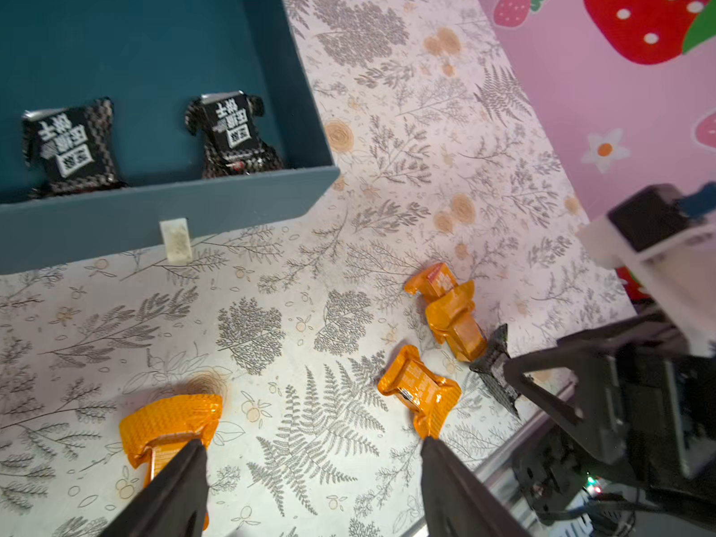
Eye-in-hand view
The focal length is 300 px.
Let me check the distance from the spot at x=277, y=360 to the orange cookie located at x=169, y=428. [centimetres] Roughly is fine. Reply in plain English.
Straight-line distance, the spot at x=277, y=360 to the orange cookie located at x=169, y=428: 9 centimeters.
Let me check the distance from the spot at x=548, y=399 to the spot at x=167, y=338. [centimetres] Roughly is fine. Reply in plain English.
Straight-line distance, the spot at x=548, y=399 to the spot at x=167, y=338: 29 centimeters.
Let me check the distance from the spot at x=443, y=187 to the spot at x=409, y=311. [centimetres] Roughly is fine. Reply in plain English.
Straight-line distance, the spot at x=443, y=187 to the spot at x=409, y=311: 16 centimeters.
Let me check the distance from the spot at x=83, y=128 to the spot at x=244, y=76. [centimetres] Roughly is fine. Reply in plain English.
Straight-line distance, the spot at x=83, y=128 to the spot at x=244, y=76: 16 centimeters.
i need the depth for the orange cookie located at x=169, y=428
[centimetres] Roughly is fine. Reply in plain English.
The range from the camera to the orange cookie located at x=169, y=428 is 19 centimeters.
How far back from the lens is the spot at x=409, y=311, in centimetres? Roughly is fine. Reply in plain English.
The distance from the camera to the spot at x=409, y=311 is 33 centimeters.
